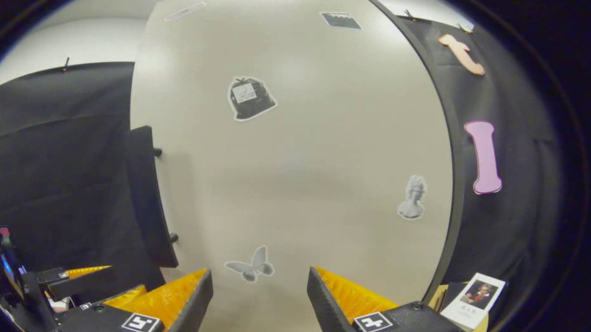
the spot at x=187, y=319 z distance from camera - 6.2 centimetres
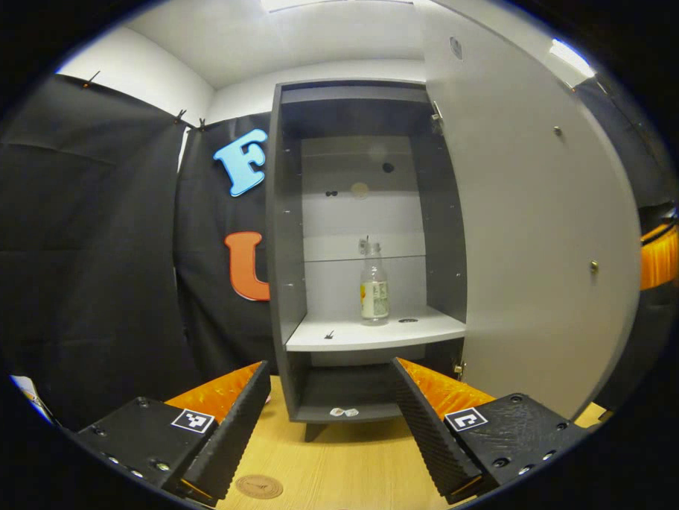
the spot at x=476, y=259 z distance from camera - 38.2 centimetres
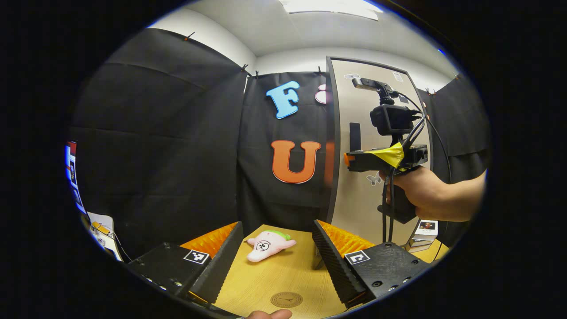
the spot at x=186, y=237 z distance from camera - 60.2 centimetres
